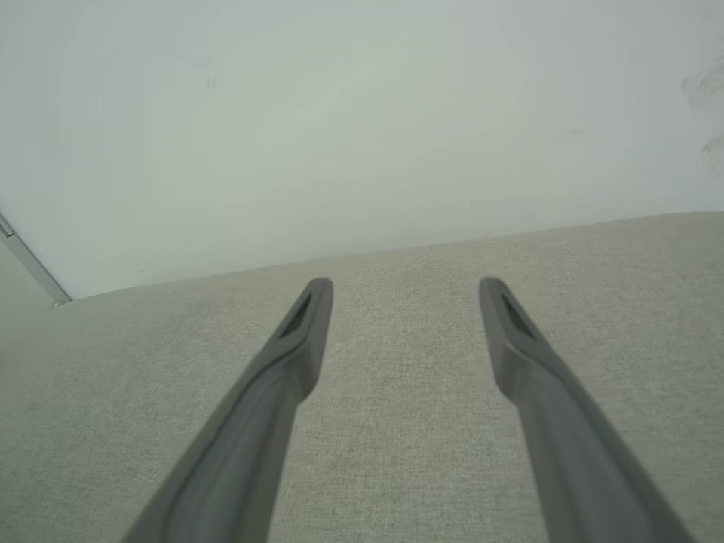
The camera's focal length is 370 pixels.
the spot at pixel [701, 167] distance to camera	50 centimetres
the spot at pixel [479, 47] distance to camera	49 centimetres
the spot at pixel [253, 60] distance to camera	57 centimetres
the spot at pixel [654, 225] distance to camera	39 centimetres
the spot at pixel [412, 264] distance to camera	44 centimetres
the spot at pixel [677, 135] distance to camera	49 centimetres
